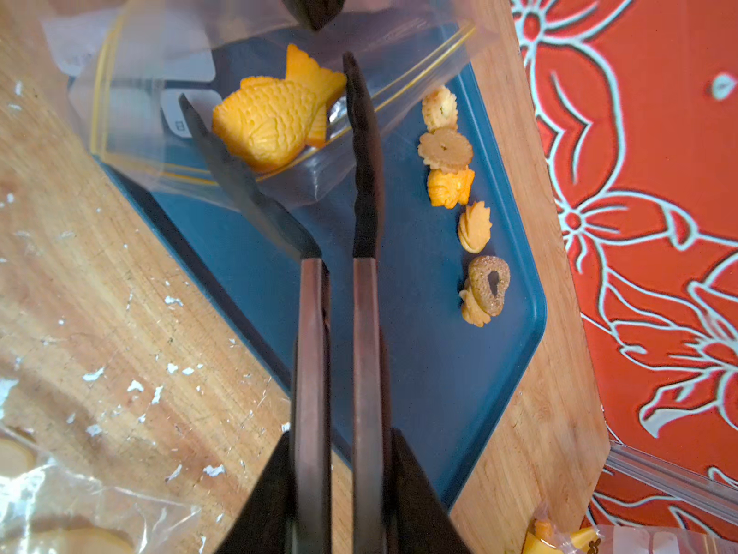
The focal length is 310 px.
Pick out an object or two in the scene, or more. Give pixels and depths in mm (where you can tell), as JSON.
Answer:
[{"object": "clear resealable bag", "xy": [138, 58]}, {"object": "blue tray", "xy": [413, 358], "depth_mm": 261}, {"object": "orange fish cookie", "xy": [267, 125]}]

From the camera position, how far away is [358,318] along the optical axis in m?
0.086

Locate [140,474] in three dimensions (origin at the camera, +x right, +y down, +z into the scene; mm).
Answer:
(-115, 93, 148)

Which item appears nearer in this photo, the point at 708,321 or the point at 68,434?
the point at 68,434

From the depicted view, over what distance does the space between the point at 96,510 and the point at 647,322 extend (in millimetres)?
622

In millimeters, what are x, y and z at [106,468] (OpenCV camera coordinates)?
(-126, 85, 139)

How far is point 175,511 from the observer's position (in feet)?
0.524

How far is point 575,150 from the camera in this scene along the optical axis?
1.319ft

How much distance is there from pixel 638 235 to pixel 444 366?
321mm

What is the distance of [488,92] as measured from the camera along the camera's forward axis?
12.28 inches

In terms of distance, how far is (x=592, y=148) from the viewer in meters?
0.392

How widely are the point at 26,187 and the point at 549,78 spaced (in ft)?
1.546

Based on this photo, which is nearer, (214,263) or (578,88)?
(214,263)

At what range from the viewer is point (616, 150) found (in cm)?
38.0

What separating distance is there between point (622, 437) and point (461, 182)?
0.651m

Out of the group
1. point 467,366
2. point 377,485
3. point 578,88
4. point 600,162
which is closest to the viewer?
point 377,485

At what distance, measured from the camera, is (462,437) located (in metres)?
0.313

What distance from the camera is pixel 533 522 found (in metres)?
0.428
